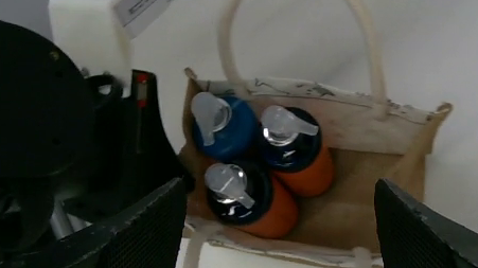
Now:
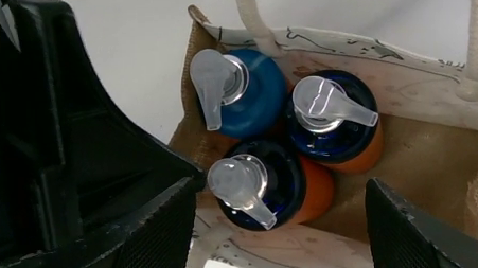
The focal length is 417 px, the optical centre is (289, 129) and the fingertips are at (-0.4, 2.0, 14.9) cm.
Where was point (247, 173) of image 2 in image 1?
[235, 174]
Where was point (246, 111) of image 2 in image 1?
[229, 138]
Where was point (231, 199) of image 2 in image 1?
[224, 191]
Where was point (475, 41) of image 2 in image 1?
[373, 77]
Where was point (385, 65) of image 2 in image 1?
[324, 102]
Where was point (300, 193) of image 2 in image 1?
[269, 197]
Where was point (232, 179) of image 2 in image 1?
[224, 177]
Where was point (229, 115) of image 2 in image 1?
[218, 140]
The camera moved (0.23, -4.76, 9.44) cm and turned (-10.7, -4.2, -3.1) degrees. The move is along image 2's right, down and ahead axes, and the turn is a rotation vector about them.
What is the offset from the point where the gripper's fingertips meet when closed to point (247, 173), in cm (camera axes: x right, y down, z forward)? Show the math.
Match in image 1: (235, 174)
Lens distortion: small
Without the rotation = (235, 174) rotated by (10.7, 4.2, 3.1) degrees = (266, 94)
Shift in y = 94 − 173 = -79 px
Pixels from centre = 94 − 129 = -35 px
Depth = (focal length × move down − pixels from centre × move ahead) ÷ shift = (417 × (-4.76) − (-35) × 9.44) ÷ (-79) = (-1984.92 − (-330.4)) ÷ (-79) = -1654.52 ÷ (-79) = 20.9 cm
Right of the camera = (x − centre x) × depth ÷ focal length = (247 − 289) × 20.9 ÷ 417 = -2.1 cm
Down from the camera = (y − centre y) × depth ÷ focal length = (173 − 129) × 20.9 ÷ 417 = 2.2 cm
From the fingertips = (right, down, depth) − fingertips = (-2.1, 2.2, 20.9) − (-0.4, 2.0, 14.9) = (-1.7, 0.2, 6.0) cm
Would closing now pinch that exact spot? no
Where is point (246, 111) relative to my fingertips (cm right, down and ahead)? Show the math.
Match in image 1: (229, 138)
Lens distortion: small
Without the rotation = (229, 138) rotated by (10.7, 4.2, 3.1) degrees = (261, 57)
Shift in y = 57 − 111 = -54 px
Pixels from centre = 57 − 129 = -72 px
Depth = (focal length × move down − pixels from centre × move ahead) ÷ shift = (417 × (-4.76) − (-72) × 9.44) ÷ (-54) = (-1984.92 − (-679.68)) ÷ (-54) = -1305.24 ÷ (-54) = 24.2 cm
Right of the camera = (x − centre x) × depth ÷ focal length = (246 − 289) × 24.2 ÷ 417 = -2.5 cm
Down from the camera = (y − centre y) × depth ÷ focal length = (111 − 129) × 24.2 ÷ 417 = -1.0 cm
From the fingertips = (right, down, depth) − fingertips = (-2.5, -1.0, 24.2) − (-0.4, 2.0, 14.9) = (-2.1, -3.0, 9.3) cm
Would closing now pinch that exact spot? no
